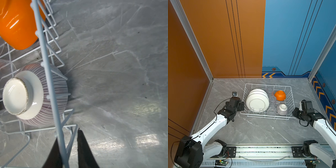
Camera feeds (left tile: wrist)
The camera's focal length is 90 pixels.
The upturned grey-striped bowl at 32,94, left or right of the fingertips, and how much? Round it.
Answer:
From here, 2 inches left.
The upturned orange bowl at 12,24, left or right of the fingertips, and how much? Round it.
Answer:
From here, 4 inches left.
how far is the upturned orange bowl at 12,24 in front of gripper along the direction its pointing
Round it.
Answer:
5 inches or so.
